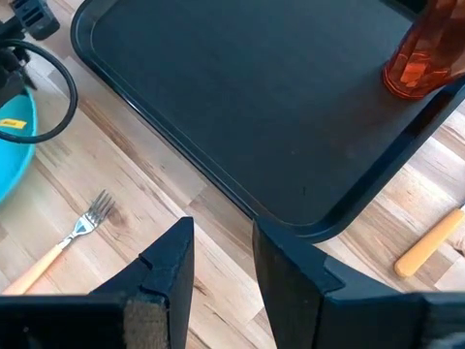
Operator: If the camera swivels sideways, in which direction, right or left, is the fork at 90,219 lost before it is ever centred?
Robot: right
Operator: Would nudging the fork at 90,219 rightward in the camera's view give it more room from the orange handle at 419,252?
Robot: no
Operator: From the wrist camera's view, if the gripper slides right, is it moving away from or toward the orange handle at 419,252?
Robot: toward
